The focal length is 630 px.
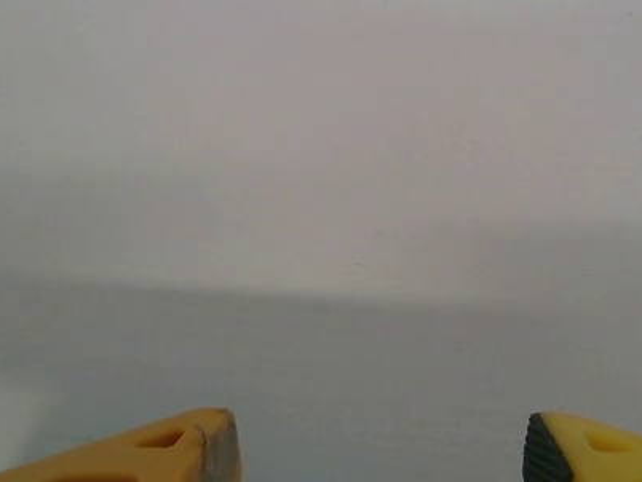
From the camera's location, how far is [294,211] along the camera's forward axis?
9.39 inches

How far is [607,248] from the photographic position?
0.19 m

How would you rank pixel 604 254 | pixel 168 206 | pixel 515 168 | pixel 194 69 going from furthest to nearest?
pixel 194 69 → pixel 168 206 → pixel 515 168 → pixel 604 254

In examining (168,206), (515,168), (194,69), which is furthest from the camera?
(194,69)

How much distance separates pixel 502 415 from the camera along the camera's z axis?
18.3cm

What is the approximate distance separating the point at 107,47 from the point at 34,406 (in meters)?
0.17

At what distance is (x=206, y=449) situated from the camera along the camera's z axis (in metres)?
0.08

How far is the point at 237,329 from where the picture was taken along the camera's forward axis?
227 millimetres

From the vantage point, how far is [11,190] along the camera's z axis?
0.30m

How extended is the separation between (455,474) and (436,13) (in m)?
0.18

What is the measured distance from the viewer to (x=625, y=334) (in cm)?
17.9

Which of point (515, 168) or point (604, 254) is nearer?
point (604, 254)

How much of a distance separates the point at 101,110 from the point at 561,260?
0.22 m

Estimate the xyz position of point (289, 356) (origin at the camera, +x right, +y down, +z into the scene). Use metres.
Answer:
(-0.010, 0.039, 0.216)

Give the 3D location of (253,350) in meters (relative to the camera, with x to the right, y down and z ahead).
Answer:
(-0.023, 0.038, 0.222)

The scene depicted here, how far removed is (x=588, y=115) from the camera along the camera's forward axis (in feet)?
0.69

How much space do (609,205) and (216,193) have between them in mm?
148

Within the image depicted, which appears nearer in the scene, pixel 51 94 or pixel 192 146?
pixel 192 146

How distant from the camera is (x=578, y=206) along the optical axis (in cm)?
19.9

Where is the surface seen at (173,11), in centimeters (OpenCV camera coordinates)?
(-7.3, -11.4, 31.1)

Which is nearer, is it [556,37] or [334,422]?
[334,422]

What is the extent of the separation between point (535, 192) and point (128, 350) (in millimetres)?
159
